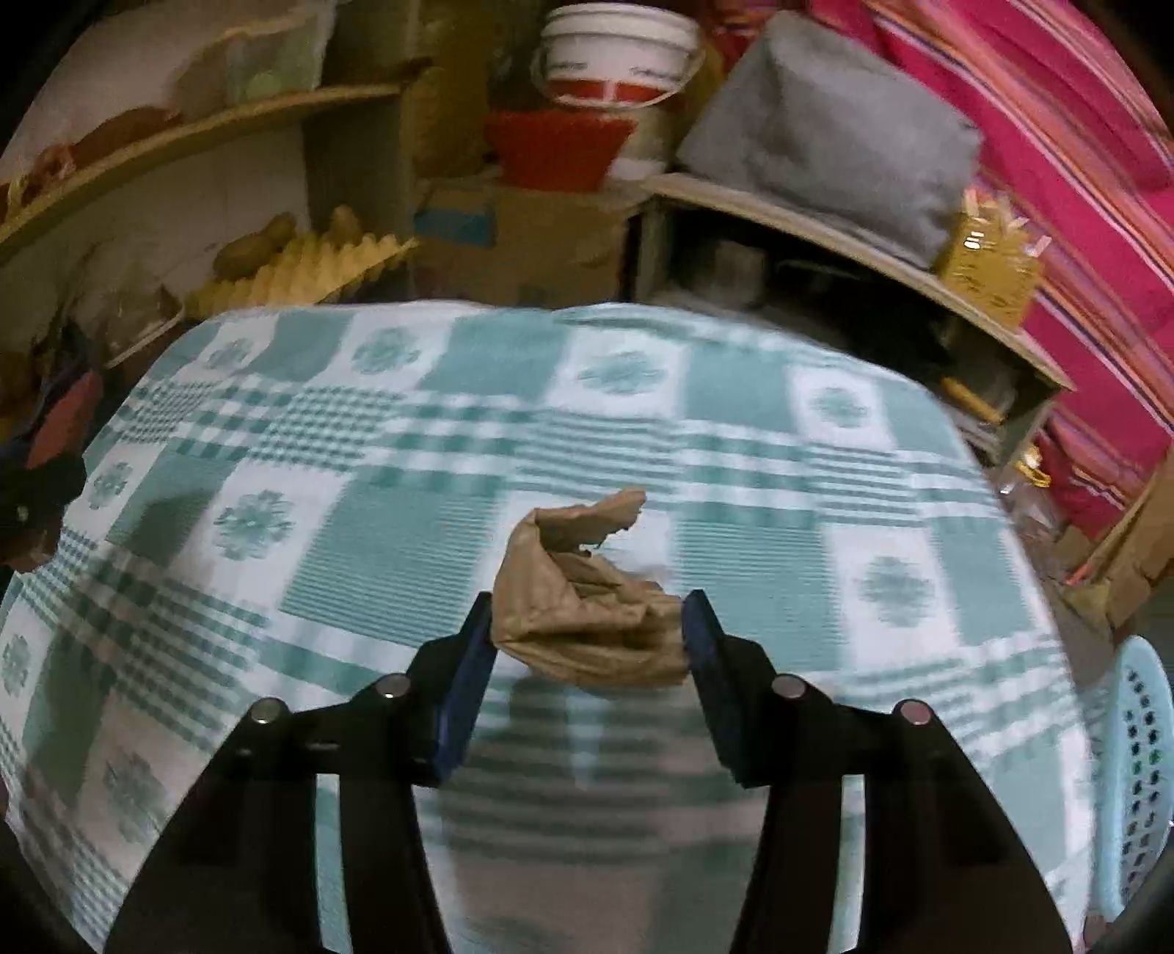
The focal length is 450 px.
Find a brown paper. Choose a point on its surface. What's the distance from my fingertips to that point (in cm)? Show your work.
Where the fingertips would meet: pixel (592, 606), depth: about 12.9 cm
Brown paper: pixel (580, 621), depth: about 9.4 cm
Ahead = object depth - fingertip depth = 9.4 - 12.9 = -3.5 cm
Right of the fingertips: about -0.3 cm
Down from the fingertips: about -0.6 cm
Straight-line distance = sqrt(ahead^2 + right^2 + down^2) = sqrt((-3.5)^2 + (-0.3)^2 + (-0.6)^2) = 3.6 cm
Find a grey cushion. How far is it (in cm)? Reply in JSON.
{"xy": [813, 124], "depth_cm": 45.4}
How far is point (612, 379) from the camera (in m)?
0.273
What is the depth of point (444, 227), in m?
0.576
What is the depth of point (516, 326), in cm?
28.8
